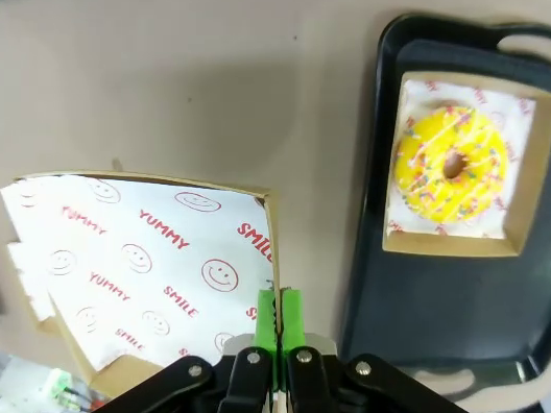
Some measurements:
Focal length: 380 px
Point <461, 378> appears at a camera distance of 40.0cm.
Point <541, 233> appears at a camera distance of 31.4cm.
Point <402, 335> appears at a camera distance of 38.3cm.
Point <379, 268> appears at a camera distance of 34.8cm.
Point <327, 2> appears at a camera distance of 25.8cm.
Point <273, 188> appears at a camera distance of 32.8cm.
